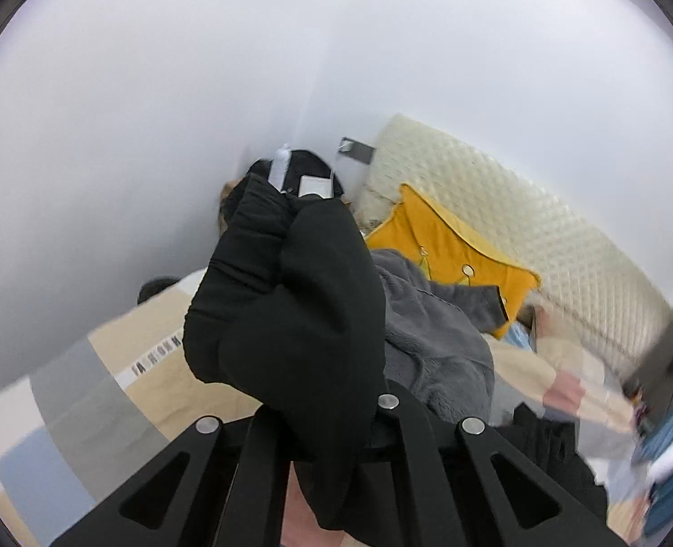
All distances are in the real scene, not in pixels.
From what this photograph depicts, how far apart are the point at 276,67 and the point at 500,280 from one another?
120.3 centimetres

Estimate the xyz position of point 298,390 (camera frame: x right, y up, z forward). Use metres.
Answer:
(-0.010, -0.032, 0.071)

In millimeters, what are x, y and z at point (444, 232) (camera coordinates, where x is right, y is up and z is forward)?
(380, 145, 922)

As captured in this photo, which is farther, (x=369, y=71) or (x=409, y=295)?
(x=369, y=71)

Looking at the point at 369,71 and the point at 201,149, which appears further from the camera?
the point at 369,71

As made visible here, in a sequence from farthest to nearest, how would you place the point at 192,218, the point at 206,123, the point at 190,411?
1. the point at 192,218
2. the point at 206,123
3. the point at 190,411

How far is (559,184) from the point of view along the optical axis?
81.6 cm

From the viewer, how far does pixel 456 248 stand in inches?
35.93

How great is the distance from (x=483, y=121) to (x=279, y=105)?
34.64 inches

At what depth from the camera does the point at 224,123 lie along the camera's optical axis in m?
0.87

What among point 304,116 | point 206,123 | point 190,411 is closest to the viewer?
point 190,411

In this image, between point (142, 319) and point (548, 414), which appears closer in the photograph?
point (142, 319)

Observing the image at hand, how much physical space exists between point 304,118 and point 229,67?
1.860 ft

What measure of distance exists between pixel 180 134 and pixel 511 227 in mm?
1240

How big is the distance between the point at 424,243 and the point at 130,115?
1.04 meters

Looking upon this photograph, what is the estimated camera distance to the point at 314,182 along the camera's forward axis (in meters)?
1.14

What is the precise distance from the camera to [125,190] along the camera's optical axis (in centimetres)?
65.2

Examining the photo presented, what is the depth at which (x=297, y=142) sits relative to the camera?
130.6 centimetres

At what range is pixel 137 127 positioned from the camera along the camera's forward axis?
1.876 feet

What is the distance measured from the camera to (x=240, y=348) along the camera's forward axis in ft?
0.25

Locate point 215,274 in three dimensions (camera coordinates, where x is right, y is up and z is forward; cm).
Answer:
(-4.2, 0.0, 9.0)

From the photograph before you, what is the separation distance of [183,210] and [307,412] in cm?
106.7

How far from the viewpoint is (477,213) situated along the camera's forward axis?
0.95m
